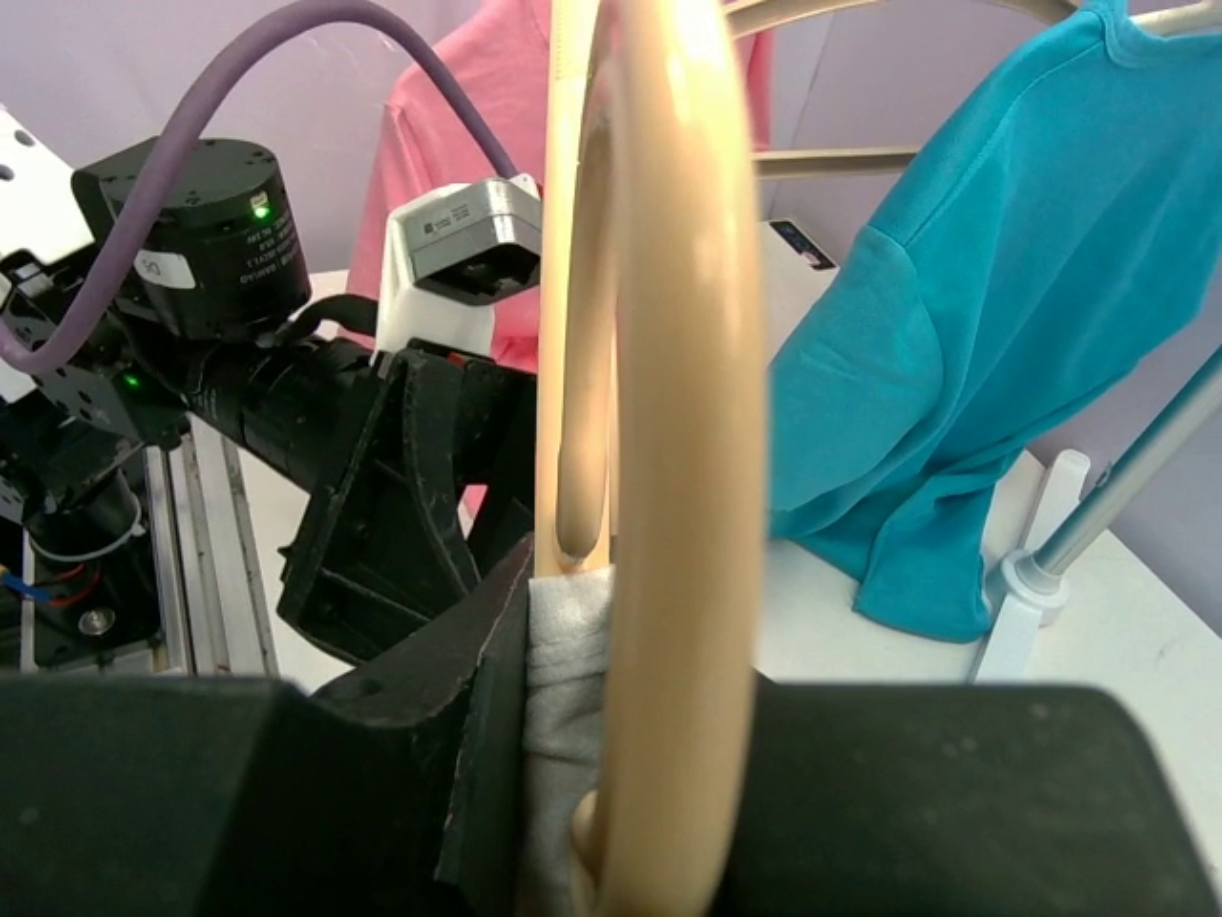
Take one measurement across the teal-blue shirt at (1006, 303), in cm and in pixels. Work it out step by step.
Physical size ~ 38.5 cm
Opposite edges: (834, 564), (1183, 36)
Apparent size = sqrt((1183 - 834)**2 + (564 - 36)**2) = 633 px
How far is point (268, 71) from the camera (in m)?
0.64
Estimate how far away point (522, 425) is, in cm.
29.9
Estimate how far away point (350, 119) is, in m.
0.70
